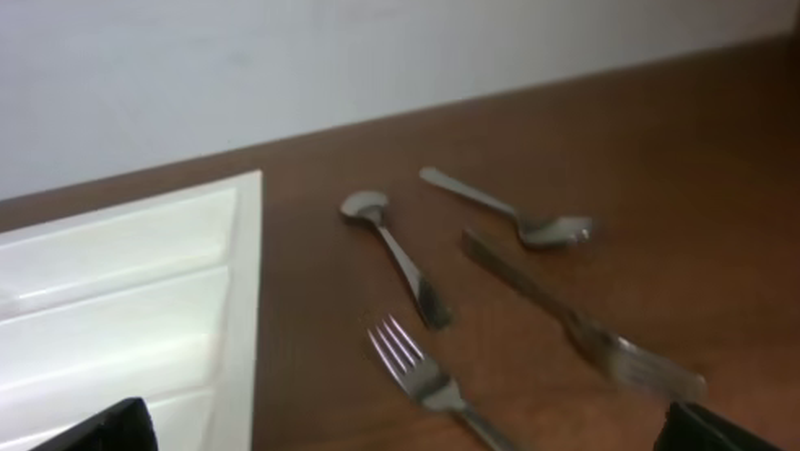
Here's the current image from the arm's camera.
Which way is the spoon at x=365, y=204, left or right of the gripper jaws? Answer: left
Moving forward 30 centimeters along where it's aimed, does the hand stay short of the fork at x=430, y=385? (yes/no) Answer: no
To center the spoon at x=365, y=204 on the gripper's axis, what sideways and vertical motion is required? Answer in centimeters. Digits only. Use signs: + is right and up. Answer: (-3.7, -9.3)
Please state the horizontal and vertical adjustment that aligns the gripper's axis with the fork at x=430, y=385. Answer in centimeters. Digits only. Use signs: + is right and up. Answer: (1.3, -13.1)
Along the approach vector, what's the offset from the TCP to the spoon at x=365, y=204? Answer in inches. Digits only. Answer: 13.8
